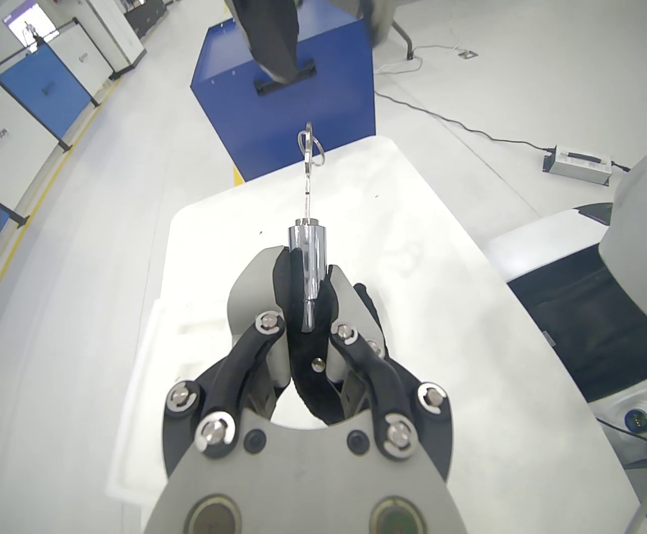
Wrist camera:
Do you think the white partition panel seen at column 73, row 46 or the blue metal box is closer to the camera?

blue metal box

